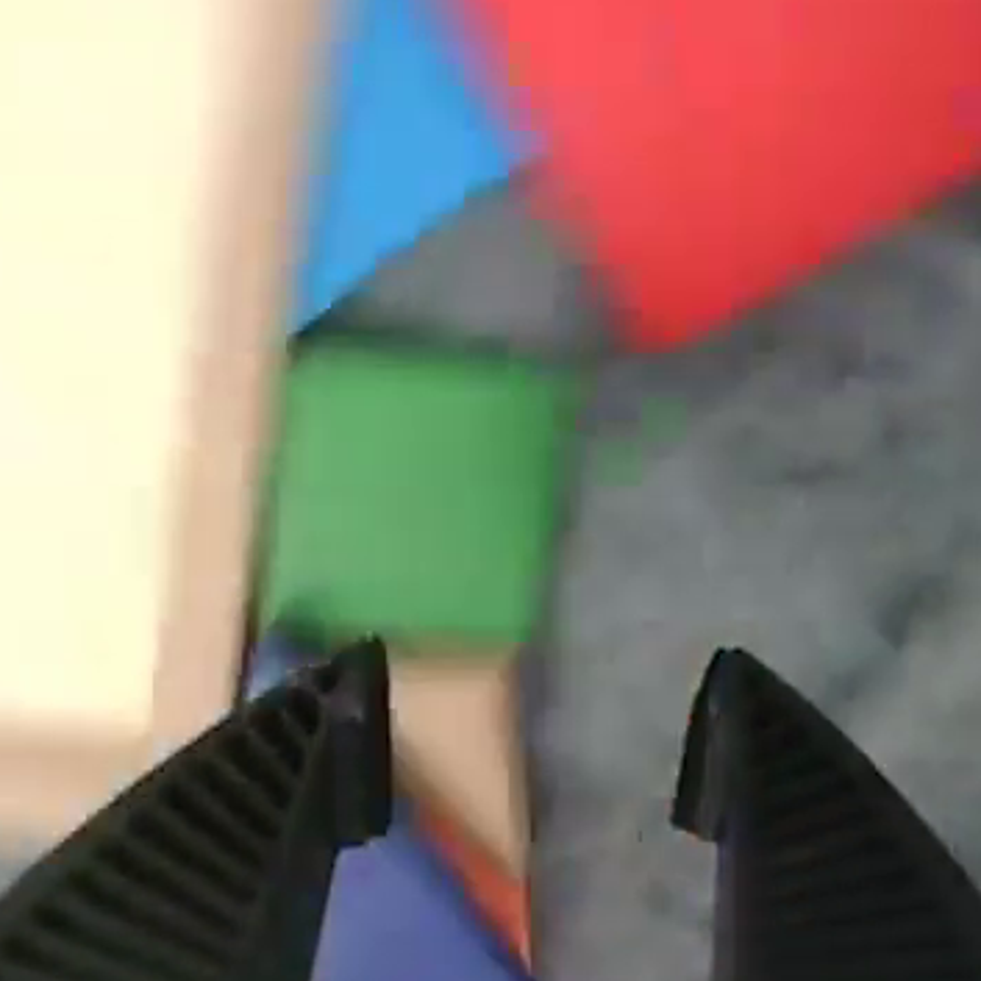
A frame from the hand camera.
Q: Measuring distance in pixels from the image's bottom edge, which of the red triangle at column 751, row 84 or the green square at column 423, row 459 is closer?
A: the green square
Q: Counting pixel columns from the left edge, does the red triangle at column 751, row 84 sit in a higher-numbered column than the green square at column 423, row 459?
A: yes
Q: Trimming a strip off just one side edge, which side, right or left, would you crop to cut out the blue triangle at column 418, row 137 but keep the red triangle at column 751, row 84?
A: left
